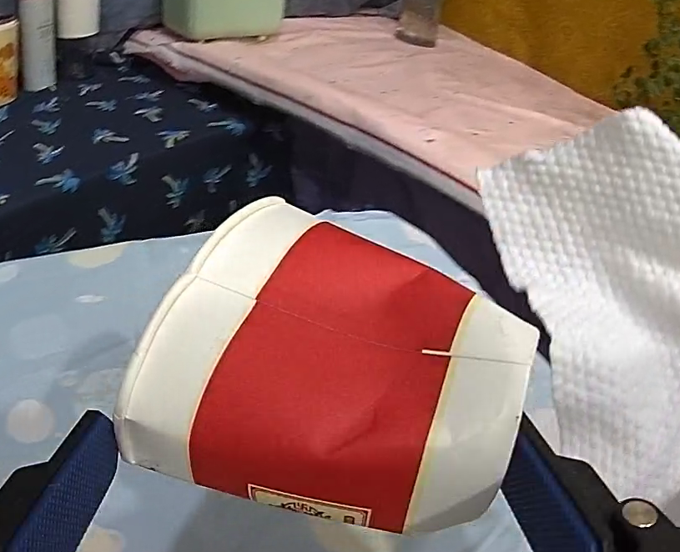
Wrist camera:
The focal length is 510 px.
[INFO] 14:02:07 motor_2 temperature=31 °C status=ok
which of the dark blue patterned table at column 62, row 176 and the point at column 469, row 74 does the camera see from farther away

I'd go with the point at column 469, row 74.

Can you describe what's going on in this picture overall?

A gripper with dark jaws is at a dented paper cup lying on its side above a light blue spotted surface. A white textured sheet is off to the right, and behind are a dark blue patterned surface and a pink-covered one with a few containers on them.

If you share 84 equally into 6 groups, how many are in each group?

Each group gets 14.

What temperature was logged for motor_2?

31 °C

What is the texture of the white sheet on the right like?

It is covered in small raised bumps, giving it a quilted look.

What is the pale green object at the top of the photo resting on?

The pink-covered surface

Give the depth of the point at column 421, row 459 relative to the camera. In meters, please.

It's 0.09 m away.

